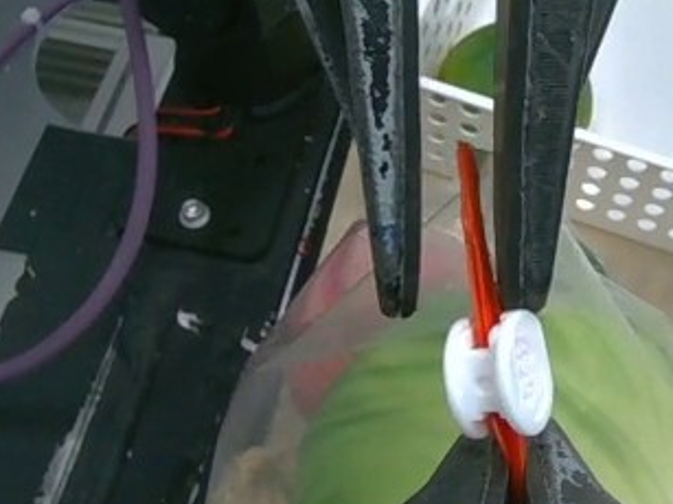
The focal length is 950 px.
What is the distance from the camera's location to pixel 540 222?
11.5 centimetres

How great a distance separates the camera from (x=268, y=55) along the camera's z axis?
42.9cm

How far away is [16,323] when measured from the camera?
1.437 ft

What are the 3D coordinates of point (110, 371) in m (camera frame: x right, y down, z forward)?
(-0.091, 0.049, 0.427)

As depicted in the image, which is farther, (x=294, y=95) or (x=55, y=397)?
(x=294, y=95)

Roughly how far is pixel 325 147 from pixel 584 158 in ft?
0.450

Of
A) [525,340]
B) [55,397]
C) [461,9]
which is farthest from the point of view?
[461,9]

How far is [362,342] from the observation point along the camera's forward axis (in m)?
0.228

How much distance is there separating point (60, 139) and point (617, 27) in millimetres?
289

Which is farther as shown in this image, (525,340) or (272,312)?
(272,312)

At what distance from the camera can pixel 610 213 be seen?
426 millimetres

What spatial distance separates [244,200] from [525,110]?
35.2cm

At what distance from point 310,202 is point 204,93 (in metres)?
0.071

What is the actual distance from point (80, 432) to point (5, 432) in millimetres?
28

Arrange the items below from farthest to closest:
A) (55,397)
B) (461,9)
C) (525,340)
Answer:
1. (461,9)
2. (55,397)
3. (525,340)

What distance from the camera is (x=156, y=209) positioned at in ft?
1.498

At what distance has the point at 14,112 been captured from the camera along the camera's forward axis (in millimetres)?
487

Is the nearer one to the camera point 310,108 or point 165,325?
point 165,325

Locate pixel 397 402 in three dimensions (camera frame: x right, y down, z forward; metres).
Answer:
(0.014, 0.032, 0.211)

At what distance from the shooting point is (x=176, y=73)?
1.574 feet

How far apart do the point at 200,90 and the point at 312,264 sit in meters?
0.098

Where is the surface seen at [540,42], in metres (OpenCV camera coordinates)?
(0.024, -0.025, 0.109)

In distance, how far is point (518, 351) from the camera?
11.6 cm
